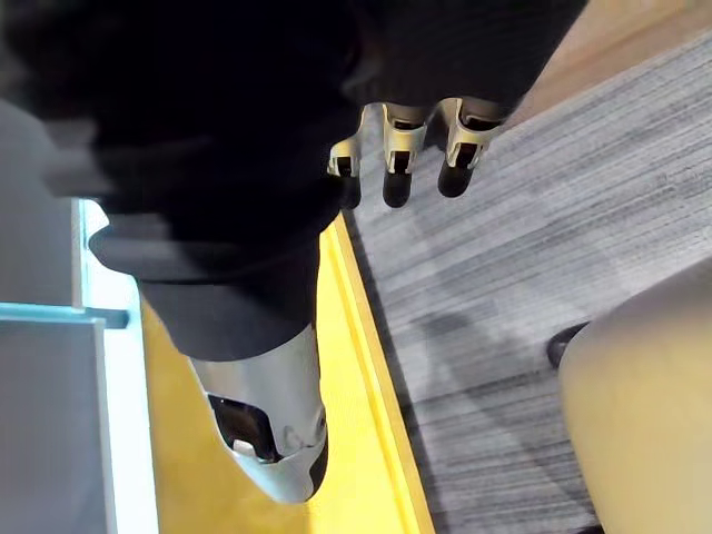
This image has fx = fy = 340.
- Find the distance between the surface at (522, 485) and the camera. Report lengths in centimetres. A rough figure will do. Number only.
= 53
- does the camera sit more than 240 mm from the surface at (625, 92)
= yes
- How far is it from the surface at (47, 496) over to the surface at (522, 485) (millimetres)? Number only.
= 898
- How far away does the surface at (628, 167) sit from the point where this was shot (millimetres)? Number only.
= 531
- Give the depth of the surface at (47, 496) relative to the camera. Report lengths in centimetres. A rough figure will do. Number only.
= 67
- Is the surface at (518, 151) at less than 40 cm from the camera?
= no
